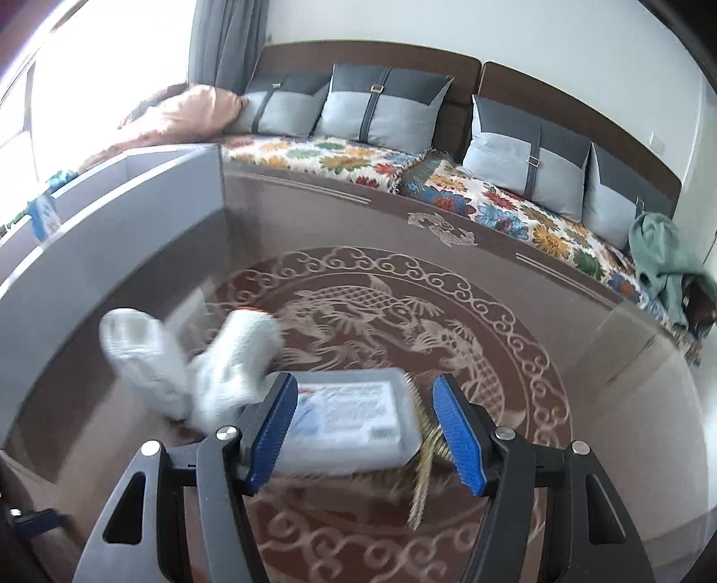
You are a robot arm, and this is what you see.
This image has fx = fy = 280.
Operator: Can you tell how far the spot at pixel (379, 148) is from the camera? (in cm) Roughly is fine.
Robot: The spot at pixel (379, 148) sits about 104 cm away.
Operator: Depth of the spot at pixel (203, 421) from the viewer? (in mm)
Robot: It's 137 mm away.
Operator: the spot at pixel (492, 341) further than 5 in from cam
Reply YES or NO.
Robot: YES
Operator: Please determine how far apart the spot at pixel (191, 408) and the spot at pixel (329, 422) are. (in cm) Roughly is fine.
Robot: Roughly 9 cm in a straight line.
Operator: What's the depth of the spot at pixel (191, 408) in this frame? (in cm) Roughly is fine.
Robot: The spot at pixel (191, 408) sits about 14 cm away.
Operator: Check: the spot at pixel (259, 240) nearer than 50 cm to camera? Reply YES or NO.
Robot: YES
